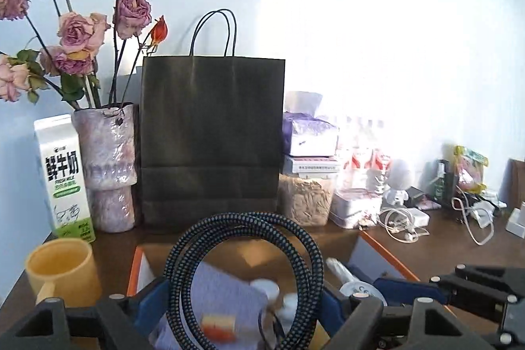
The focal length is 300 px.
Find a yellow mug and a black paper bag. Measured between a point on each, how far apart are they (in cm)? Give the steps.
Yellow mug: pixel (62, 276), depth ≈ 28.4 cm
Black paper bag: pixel (210, 135), depth ≈ 50.6 cm
Offset across the image ≈ 25.3 cm
Depth offset = 50.6 - 28.4 = 22.2 cm
Distance = √(offset across the image² + depth offset²) = √(25.3² + 22.2²) = 33.7 cm
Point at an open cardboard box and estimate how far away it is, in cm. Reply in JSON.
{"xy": [141, 266], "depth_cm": 33.5}
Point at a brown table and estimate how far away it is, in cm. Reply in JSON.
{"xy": [452, 242], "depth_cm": 53.6}
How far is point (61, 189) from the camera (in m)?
0.43
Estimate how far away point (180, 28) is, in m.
0.50
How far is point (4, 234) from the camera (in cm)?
59.6
